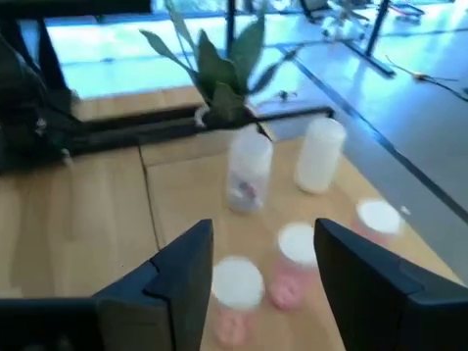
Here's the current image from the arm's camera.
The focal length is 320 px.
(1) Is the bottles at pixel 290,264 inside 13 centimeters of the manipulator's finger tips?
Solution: Yes.
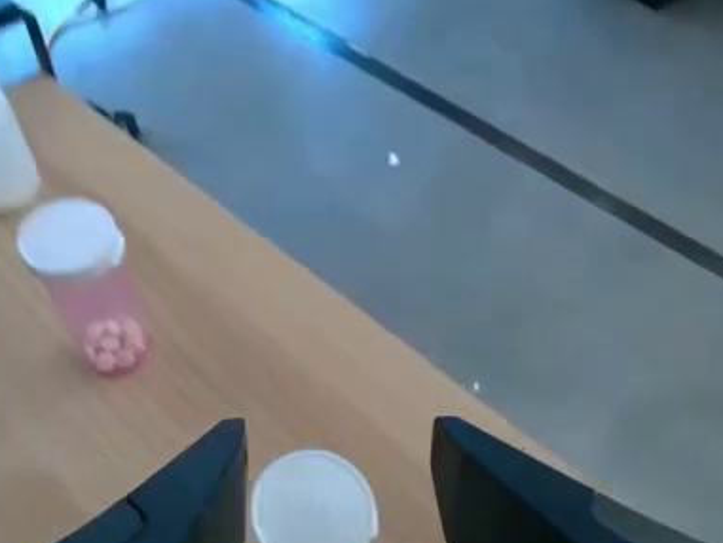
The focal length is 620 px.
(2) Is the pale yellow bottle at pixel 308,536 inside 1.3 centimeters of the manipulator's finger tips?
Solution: No.
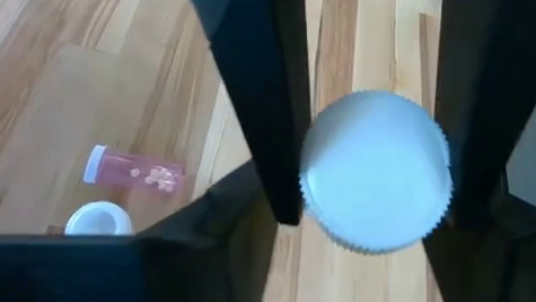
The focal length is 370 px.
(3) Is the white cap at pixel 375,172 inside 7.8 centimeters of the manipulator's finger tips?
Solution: Yes.
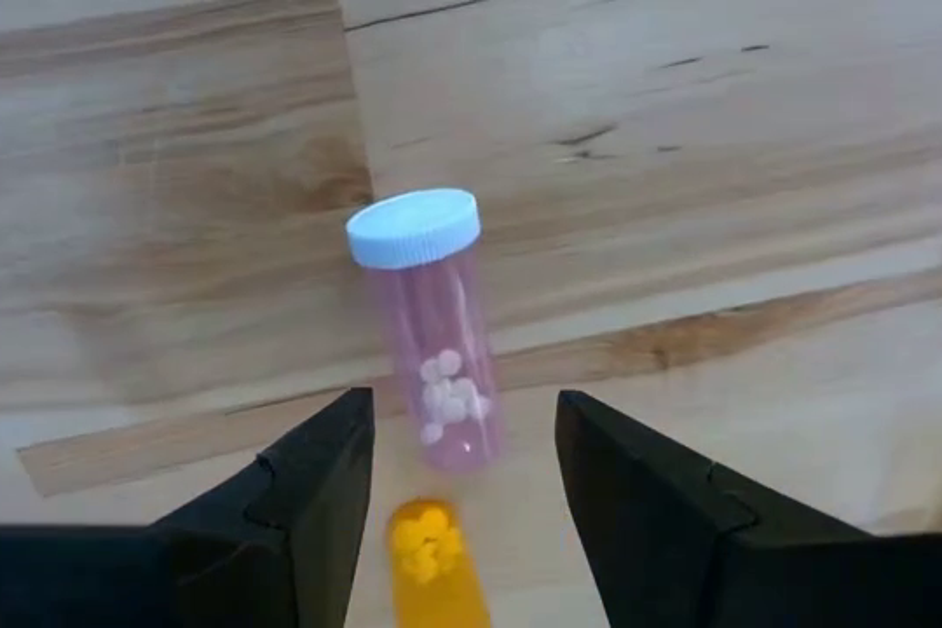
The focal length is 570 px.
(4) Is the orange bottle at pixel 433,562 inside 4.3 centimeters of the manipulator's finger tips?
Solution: No.
